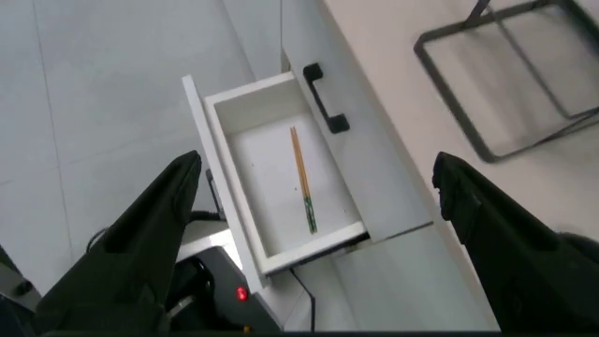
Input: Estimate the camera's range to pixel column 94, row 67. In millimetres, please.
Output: 1167 millimetres
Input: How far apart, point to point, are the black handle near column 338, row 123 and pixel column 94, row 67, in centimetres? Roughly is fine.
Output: 119 centimetres
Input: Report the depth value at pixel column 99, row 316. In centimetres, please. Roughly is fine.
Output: 6 centimetres
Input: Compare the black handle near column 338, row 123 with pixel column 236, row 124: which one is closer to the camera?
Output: The black handle near column 338, row 123
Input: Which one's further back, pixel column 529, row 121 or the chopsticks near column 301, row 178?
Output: The chopsticks near column 301, row 178
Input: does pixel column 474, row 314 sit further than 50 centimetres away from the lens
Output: No
